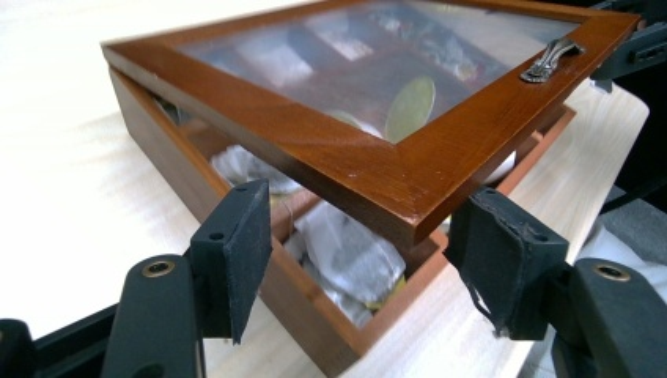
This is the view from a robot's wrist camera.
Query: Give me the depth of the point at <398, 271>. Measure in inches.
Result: Roughly 6.3 inches
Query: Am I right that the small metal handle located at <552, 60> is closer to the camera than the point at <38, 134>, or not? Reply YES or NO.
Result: YES
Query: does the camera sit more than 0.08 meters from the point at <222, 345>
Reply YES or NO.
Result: YES
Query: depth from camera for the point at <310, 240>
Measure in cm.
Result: Roughly 15.3 centimeters
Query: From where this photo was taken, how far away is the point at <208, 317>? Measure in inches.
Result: Roughly 2.9 inches
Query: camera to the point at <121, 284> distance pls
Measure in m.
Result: Roughly 0.164 meters
